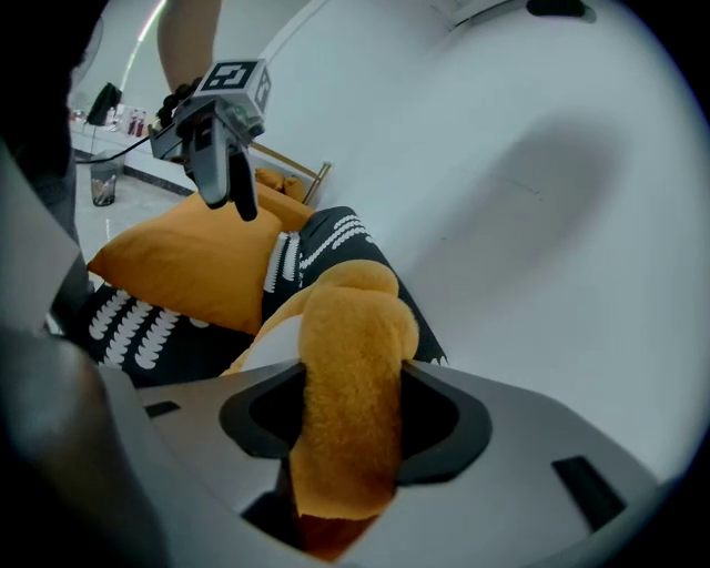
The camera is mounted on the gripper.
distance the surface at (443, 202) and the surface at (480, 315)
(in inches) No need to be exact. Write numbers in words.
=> Ten inches
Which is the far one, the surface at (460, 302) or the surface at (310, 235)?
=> The surface at (310, 235)
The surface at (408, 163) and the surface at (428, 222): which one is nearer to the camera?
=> The surface at (428, 222)
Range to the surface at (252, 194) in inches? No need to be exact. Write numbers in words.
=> Eight inches
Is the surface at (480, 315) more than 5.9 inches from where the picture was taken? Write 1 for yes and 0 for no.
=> 1
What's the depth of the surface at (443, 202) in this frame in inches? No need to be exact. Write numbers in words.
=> Thirteen inches
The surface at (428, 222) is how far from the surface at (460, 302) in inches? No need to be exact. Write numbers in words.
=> Eight inches
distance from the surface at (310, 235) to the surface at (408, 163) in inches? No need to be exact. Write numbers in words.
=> Twenty-one inches
